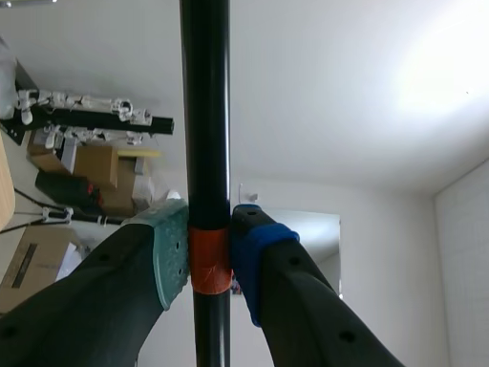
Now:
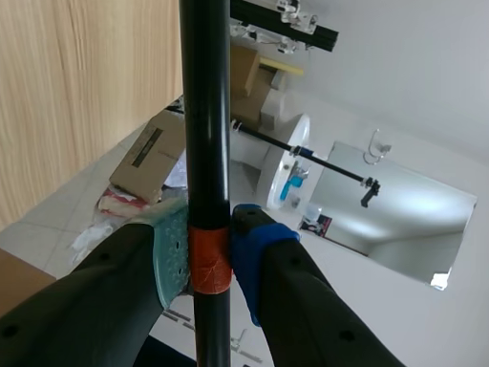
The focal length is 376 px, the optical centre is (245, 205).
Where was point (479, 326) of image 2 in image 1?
[380, 322]
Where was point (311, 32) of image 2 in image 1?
[149, 124]
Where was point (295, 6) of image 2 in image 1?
[127, 106]
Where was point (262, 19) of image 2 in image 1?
[103, 122]
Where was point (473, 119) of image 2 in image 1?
[309, 156]
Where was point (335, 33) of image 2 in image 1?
[170, 120]
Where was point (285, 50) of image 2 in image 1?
[133, 141]
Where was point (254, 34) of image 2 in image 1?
[102, 135]
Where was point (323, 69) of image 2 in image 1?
[176, 147]
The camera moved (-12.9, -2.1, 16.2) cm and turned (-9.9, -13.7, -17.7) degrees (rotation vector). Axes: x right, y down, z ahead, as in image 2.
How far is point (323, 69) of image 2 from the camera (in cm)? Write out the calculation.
In image 1: (176, 147)
Lens distortion: small
Without the rotation = (176, 147) rotated by (9.9, 13.7, 17.7) degrees = (296, 74)
Shift in x = 296 - 323 = -27 px
Pixels from centre = 296 - 245 = 51 px
Depth = (focal length * move right - pixels from centre * move ahead) / shift = (376 * (-12.9) - 51 * 16.2) / (-27) = (-4850.4 - 826.2) / (-27) = -5676.6 / (-27) = 210.2 cm
